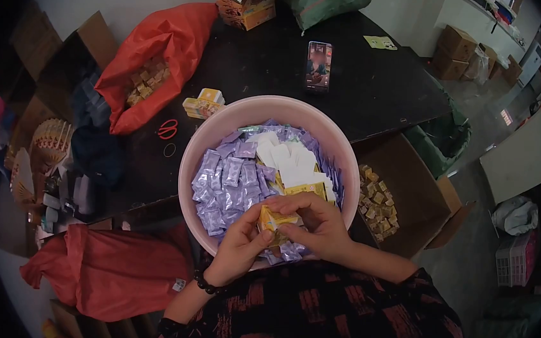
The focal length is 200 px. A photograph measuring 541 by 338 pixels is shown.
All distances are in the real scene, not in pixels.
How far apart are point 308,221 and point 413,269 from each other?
0.246 metres

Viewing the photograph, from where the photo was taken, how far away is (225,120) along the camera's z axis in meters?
0.392

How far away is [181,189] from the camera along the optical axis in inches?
14.46

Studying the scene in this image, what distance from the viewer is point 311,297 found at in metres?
0.213

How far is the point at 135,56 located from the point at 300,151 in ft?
2.137

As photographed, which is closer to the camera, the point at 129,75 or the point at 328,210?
the point at 328,210

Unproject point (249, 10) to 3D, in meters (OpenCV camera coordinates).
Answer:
(-0.105, -0.703, 0.662)

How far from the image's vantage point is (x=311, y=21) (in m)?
0.636

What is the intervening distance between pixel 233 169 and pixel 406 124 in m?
0.530

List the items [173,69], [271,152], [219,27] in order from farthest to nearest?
[219,27]
[173,69]
[271,152]

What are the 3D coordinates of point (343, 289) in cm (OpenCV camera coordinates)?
(9.5, 16.2, 21.3)

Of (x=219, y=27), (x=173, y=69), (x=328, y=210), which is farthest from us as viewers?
(x=219, y=27)

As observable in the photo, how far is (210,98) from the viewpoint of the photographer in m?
0.547

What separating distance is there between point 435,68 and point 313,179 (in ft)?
5.700

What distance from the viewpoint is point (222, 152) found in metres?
0.399

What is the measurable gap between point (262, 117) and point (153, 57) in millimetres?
662

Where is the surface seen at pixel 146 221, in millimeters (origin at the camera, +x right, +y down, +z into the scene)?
(-838, 353, 1099)

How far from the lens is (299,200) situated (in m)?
0.247

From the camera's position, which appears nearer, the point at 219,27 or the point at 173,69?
the point at 173,69

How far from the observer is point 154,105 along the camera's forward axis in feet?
1.919

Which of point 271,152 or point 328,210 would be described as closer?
point 328,210

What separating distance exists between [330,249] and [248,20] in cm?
94.1

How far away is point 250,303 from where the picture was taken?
0.709ft
